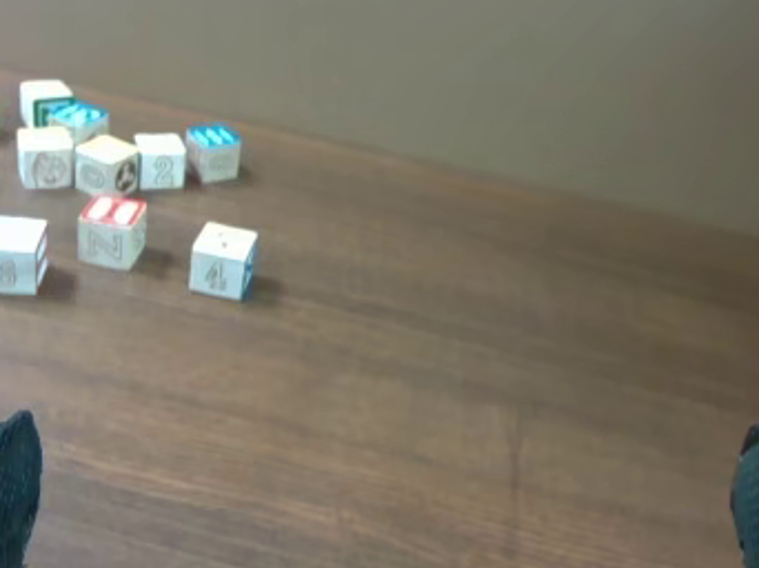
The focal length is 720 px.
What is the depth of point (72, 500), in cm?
27.7
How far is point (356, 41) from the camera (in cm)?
59.6
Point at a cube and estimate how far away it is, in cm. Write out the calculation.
Pixel: (7, 245)
Endpoints: (9, 216), (9, 293)
Apparent size = 293 - 216 = 77 px
Actual size ~ 4.1 cm
Distance from the camera = focal length * actual size / apparent size = 720 * 4.1 / 77 = 38.3 cm
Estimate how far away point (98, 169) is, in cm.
46.7
